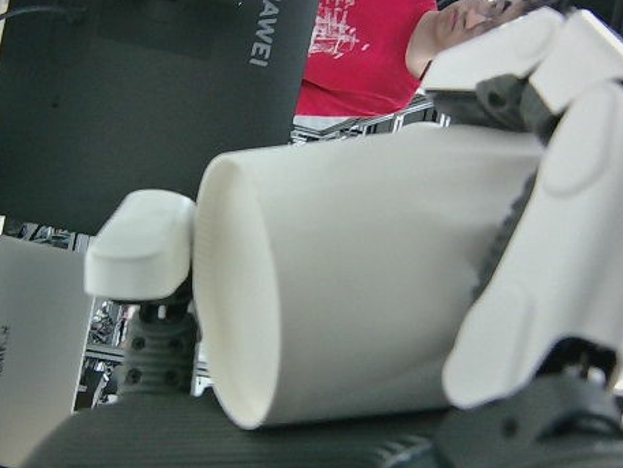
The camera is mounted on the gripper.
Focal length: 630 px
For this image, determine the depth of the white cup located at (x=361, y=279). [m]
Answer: 0.112 metres.
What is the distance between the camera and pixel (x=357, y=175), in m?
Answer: 0.118 metres.
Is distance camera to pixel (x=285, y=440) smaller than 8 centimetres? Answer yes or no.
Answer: No.
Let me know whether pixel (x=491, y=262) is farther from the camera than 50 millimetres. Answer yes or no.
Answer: Yes.
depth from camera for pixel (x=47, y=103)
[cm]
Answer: 65.8 centimetres.
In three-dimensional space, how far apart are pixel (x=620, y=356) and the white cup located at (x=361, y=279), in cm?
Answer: 4.1 centimetres.
